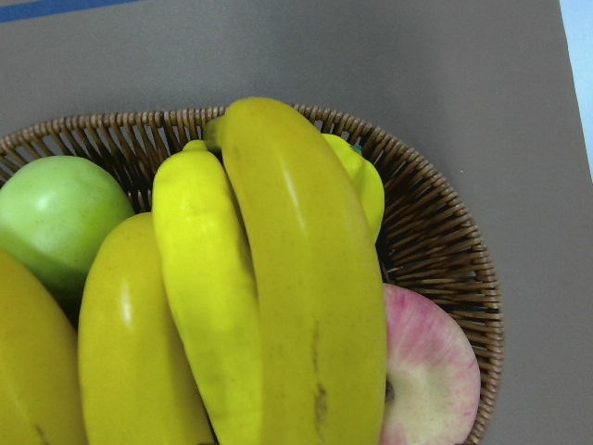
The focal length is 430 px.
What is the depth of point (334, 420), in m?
0.106
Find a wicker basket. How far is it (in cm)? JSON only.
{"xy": [433, 254], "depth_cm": 24.4}
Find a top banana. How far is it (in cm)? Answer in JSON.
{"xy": [311, 243], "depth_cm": 10.7}
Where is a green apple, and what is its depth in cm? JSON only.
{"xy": [62, 203], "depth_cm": 18.7}
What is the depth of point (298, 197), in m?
0.111
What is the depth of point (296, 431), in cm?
10.7
